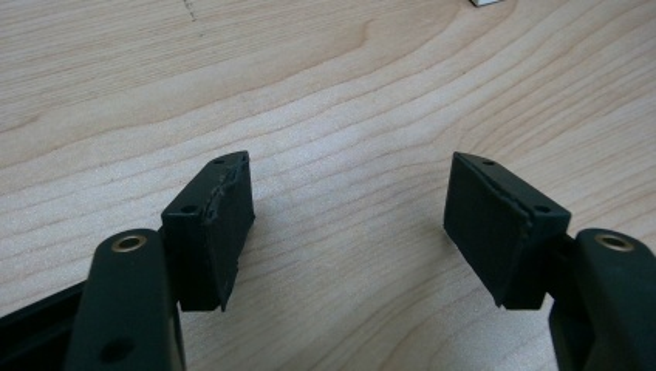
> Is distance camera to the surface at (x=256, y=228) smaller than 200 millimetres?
Yes.
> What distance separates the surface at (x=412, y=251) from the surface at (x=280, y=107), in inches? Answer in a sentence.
The distance of the surface at (x=412, y=251) from the surface at (x=280, y=107) is about 2.8 inches.
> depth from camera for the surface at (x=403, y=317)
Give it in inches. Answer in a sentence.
The camera sees the surface at (x=403, y=317) at a depth of 3.8 inches.
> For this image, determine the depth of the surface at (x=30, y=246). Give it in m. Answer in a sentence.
The surface at (x=30, y=246) appears at a camera distance of 0.098 metres.
